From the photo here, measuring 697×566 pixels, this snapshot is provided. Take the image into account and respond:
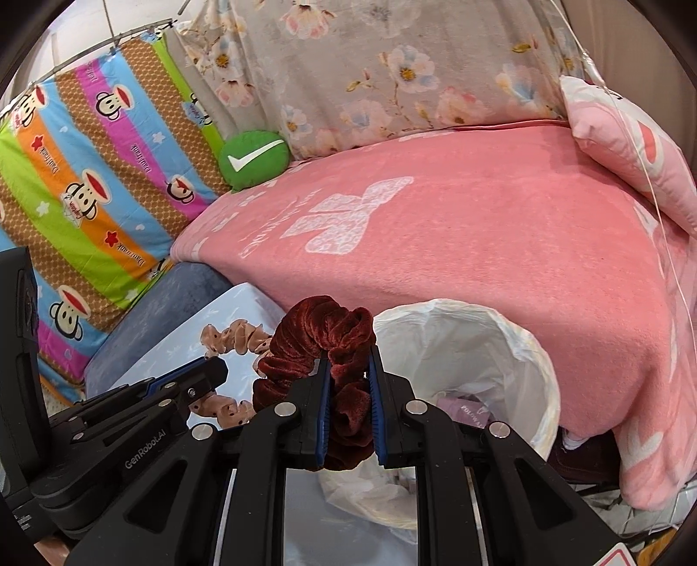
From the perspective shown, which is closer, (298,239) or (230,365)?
(230,365)

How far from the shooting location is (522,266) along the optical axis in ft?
0.87

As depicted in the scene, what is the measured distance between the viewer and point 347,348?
0.11 metres

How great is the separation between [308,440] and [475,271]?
279 mm

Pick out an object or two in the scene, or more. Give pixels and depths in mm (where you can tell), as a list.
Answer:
- dark red velvet scrunchie (317, 335): 118 mm
- white-lined trash bin (470, 340): 306 mm
- pink pillow (627, 139)

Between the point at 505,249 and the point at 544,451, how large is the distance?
234mm

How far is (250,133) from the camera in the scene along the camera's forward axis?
109.7cm

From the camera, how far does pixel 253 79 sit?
33.18 inches

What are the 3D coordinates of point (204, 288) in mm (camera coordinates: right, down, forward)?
(-480, -13, 794)

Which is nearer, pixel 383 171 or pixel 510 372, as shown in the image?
pixel 510 372

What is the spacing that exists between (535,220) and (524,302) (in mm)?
148

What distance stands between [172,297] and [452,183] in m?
0.87

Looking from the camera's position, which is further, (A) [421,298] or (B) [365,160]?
(B) [365,160]

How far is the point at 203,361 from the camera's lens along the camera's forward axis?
0.15 m

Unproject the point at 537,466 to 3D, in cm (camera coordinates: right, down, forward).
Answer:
(4.9, 4.5, 4.7)

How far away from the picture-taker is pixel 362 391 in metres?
0.10

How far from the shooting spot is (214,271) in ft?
2.68

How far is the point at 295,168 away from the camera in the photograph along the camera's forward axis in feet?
3.49
